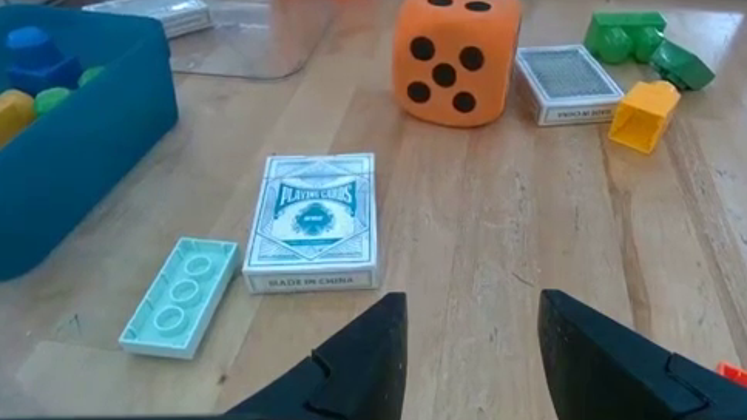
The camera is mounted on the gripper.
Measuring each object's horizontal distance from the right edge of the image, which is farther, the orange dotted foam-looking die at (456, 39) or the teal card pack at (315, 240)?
the teal card pack
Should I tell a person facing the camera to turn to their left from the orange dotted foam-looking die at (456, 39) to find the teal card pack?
no
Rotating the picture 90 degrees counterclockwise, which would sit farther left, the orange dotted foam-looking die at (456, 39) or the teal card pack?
the orange dotted foam-looking die
